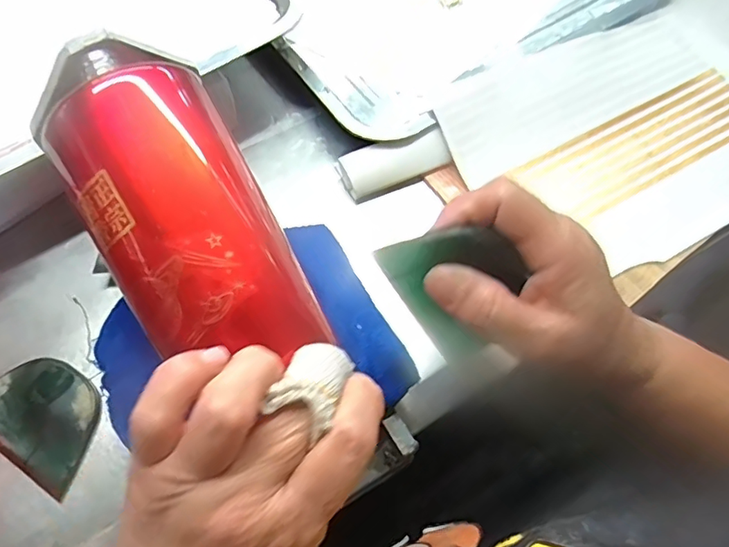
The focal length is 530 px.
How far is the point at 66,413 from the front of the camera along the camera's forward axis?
302mm

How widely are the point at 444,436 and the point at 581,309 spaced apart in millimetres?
179

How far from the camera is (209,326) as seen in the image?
22.3cm

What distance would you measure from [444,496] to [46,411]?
0.258 m

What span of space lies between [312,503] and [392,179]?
25.3cm

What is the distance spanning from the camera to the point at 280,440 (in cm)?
18.5

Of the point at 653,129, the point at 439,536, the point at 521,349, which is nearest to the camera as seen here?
the point at 521,349

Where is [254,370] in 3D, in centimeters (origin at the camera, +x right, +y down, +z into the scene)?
(-3.8, 3.3, 18.3)

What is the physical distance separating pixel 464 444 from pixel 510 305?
0.178 m

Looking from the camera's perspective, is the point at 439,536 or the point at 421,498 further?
the point at 421,498

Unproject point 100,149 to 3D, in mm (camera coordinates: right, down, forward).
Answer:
(-123, -58, 242)

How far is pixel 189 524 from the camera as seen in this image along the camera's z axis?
176 mm

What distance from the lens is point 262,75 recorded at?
0.426 m

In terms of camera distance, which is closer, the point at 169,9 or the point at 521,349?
the point at 521,349

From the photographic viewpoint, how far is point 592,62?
0.473 meters

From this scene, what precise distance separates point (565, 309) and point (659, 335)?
0.224 feet

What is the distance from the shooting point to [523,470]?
0.350 m

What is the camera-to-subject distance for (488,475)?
36.8 centimetres

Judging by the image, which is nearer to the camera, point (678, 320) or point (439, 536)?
point (439, 536)

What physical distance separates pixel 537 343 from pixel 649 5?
0.428 m

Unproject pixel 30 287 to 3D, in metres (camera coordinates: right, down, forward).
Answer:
(-0.222, 0.009, 0.342)

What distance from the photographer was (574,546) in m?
0.187

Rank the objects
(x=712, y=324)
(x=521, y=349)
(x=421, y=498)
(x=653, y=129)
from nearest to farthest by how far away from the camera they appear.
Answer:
(x=521, y=349)
(x=421, y=498)
(x=653, y=129)
(x=712, y=324)
